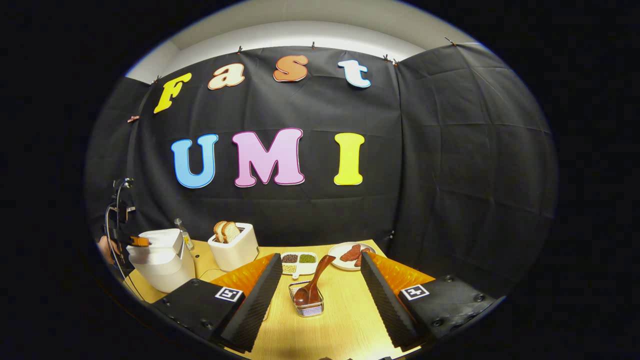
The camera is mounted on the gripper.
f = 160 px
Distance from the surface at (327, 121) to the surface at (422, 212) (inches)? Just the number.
30.6
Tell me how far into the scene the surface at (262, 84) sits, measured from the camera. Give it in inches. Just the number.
25.6
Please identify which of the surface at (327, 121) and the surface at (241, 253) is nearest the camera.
surface at (241, 253)
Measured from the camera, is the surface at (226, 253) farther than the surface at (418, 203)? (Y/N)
N
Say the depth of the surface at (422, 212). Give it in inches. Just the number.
30.6
